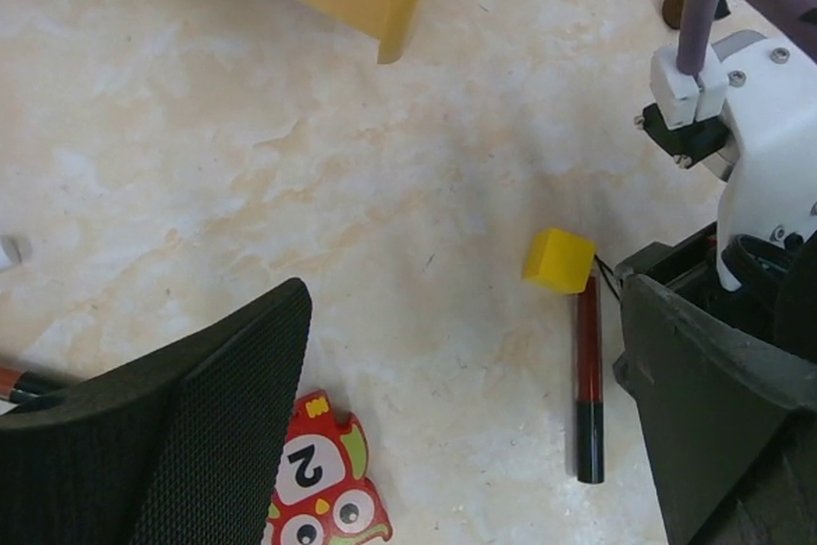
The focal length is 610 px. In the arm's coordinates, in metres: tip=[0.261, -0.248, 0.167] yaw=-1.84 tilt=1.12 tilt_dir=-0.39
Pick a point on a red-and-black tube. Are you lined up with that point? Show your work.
Red-and-black tube: at (588, 400)
Spot straight below the gripper: (389, 322)
Gap right in the image ≈ 0.099 m
Gap up in the image ≈ -0.038 m
Image right, in the arm's axes = (cos(yaw), sin(yaw)) = (cos(-1.84), sin(-1.84)) = (-0.266, -0.964)
Image up, in the arm's axes = (-sin(yaw), cos(yaw)) = (0.964, -0.266)
Move = gap right × image right + gap up × image up = 0.099 × (-0.266, -0.964) + (-0.038) × (0.964, -0.266) = (-0.063, -0.085) m
Goal = tip + move = (0.261, -0.248) + (-0.063, -0.085) = (0.198, -0.333) m
Distance to move = √((-0.063)² + (-0.085)²) = 0.106 m
Lined up (within 0.02 m)? 0.106 ≥ 0.02, so no
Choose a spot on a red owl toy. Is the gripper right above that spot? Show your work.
Red owl toy: at (326, 502)
Spot straight below the gripper: (389, 322)
Gap right in the image ≈ -0.027 m
Gap up in the image ≈ -0.077 m
Image right, in the arm's axes = (cos(yaw), sin(yaw)) = (cos(-1.84), sin(-1.84)) = (-0.266, -0.964)
Image up, in the arm's axes = (-sin(yaw), cos(yaw)) = (0.964, -0.266)
Move = gap right × image right + gap up × image up = -0.027 × (-0.266, -0.964) + (-0.077) × (0.964, -0.266) = (-0.067, 0.047) m
Goal = tip + move = (0.261, -0.248) + (-0.067, 0.047) = (0.194, -0.201) m
Distance to move = √((-0.067)² + 0.047²) = 0.082 m
Lined up (within 0.02 m)? 0.082 ≥ 0.02, so no
